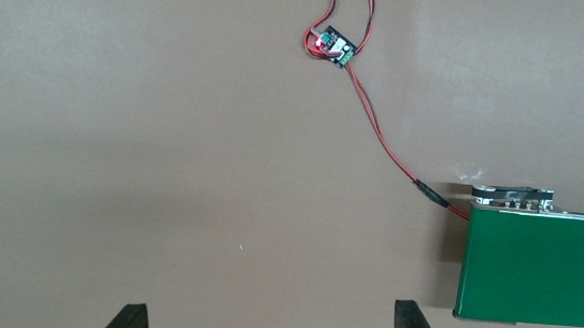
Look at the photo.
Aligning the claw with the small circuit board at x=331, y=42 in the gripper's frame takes 51 millimeters right and 175 millimeters up.
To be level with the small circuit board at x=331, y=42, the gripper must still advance 403 millimeters.
